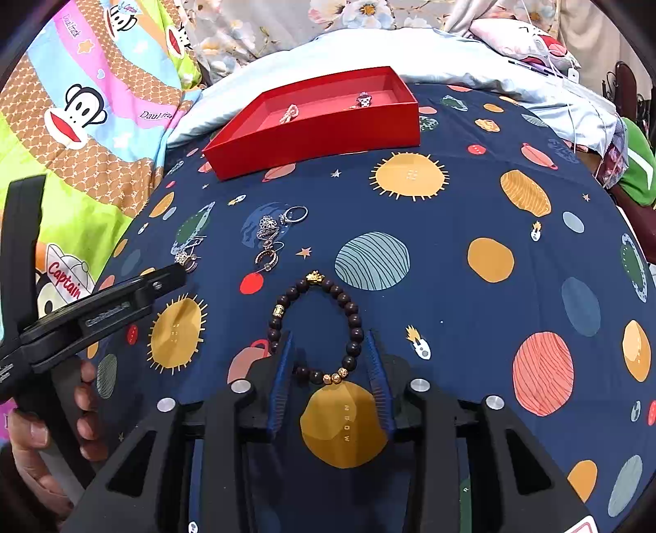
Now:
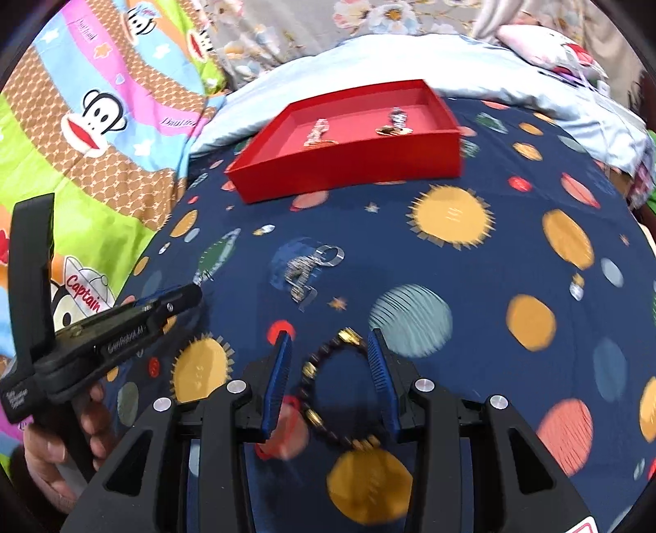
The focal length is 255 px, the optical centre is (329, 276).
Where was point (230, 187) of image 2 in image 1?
[205, 169]
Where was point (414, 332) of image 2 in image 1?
[376, 271]
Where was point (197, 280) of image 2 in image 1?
[175, 250]
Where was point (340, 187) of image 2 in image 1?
[308, 159]
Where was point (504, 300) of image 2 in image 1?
[464, 243]
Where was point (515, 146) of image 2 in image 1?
[477, 121]
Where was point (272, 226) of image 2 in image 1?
[244, 196]
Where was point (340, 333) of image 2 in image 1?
[308, 276]
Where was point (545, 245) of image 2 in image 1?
[502, 197]
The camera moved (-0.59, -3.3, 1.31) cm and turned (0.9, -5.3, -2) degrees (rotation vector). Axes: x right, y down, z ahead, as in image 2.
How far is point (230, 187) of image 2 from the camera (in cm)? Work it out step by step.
Match in image 1: (205, 169)
Lens distortion: too large to triangulate
Depth by eye ~ 33.3 cm
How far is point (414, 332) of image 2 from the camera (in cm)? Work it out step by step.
Match in image 1: (376, 271)
Lens distortion: small
Without the rotation = (376, 271) rotated by (-0.9, 5.3, 2) degrees = (401, 277)
Shift in y = 277 - 332 = -55 px
Pixels from centre = 277 - 276 = 1 px
Depth = (focal length * move down - pixels from centre * move ahead) / shift = (255 * (-3.3) - 1 * 1.31) / (-55) = (-841.5 - 1.31) / (-55) = -842.81 / (-55) = 15.3 cm
